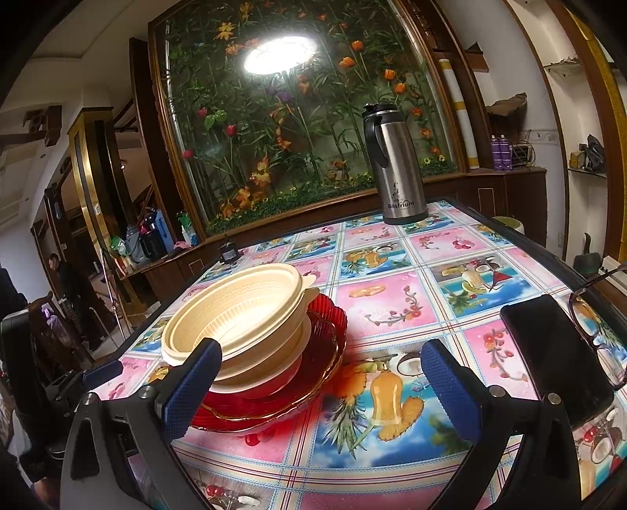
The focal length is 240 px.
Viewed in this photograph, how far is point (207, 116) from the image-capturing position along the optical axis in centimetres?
122.8

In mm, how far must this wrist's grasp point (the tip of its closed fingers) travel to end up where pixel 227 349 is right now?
68

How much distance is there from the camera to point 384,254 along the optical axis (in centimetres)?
44.9

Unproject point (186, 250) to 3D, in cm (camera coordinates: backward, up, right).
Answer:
(-153.8, 14.2, -95.6)

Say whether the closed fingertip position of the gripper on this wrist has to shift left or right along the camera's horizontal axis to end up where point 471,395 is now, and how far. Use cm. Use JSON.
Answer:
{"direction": "right", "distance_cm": 4.9}

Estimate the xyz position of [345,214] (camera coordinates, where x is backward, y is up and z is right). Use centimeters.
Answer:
(-138.4, 32.5, 15.0)

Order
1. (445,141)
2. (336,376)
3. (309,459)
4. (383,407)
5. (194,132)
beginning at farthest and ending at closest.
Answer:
1. (194,132)
2. (445,141)
3. (336,376)
4. (383,407)
5. (309,459)

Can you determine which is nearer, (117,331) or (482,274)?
(482,274)

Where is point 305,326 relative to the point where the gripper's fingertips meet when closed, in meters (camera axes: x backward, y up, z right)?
(-0.085, -0.015, -0.014)

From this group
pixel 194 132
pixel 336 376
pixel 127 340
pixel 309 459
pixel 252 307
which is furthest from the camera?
pixel 194 132

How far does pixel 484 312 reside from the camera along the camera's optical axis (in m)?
0.223

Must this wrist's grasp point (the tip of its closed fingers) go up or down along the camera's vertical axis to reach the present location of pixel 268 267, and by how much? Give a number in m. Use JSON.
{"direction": "up", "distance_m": 0.039}

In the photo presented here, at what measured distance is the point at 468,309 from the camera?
0.782ft

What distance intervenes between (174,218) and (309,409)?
1.816 m

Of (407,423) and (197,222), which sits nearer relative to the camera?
(407,423)

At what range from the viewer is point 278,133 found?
1.281 m

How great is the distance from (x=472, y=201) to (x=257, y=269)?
146.6 cm

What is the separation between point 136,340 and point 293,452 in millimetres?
473

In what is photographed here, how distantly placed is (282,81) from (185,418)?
1.628 m

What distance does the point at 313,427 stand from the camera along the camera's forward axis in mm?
171

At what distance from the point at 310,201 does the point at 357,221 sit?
0.813 meters

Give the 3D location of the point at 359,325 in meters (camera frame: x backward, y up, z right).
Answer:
(-0.283, -0.067, 0.048)

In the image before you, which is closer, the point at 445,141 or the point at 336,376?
the point at 336,376

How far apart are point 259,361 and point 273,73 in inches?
63.95

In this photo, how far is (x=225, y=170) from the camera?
1433 millimetres

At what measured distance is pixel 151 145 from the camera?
4.345 feet

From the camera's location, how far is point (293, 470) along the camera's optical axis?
0.439 ft
